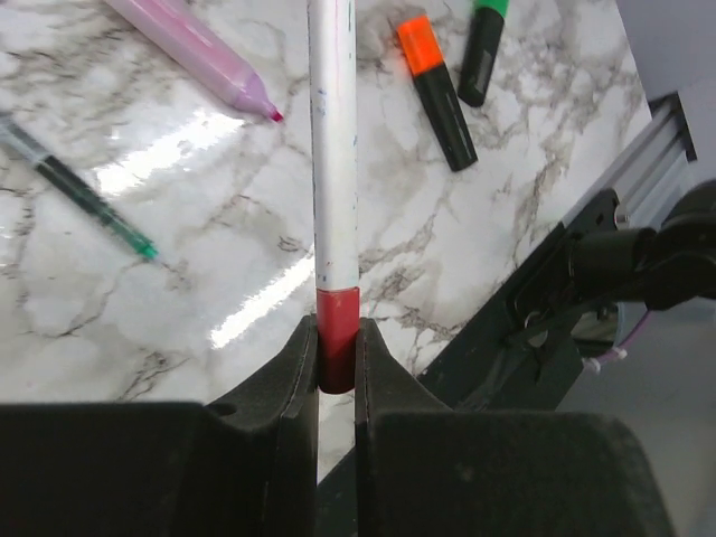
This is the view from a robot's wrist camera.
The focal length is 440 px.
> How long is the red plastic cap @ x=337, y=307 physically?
approximately 29 millimetres
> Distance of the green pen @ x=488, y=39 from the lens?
approximately 326 millimetres
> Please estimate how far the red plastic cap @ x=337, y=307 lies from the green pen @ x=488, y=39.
approximately 297 millimetres
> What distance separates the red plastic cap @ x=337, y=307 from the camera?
approximately 117 millimetres
